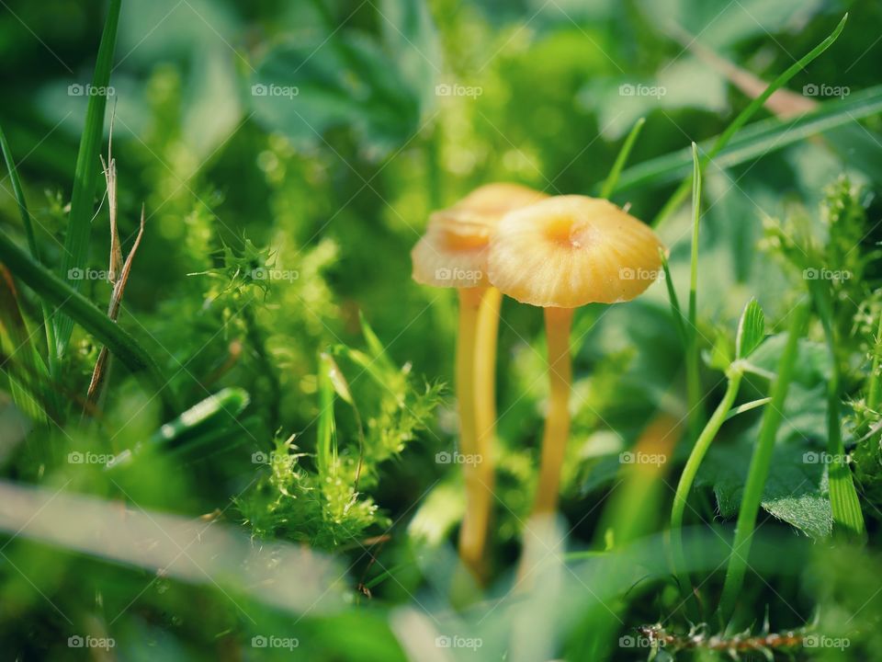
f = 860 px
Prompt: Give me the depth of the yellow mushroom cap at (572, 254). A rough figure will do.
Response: 58 mm

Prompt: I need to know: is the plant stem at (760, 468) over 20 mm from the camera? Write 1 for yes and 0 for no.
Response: 1

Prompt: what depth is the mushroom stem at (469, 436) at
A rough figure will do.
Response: 70 mm

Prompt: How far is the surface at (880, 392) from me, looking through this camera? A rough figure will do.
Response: 59 mm

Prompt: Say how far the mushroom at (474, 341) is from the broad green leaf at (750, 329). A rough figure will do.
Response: 22 mm

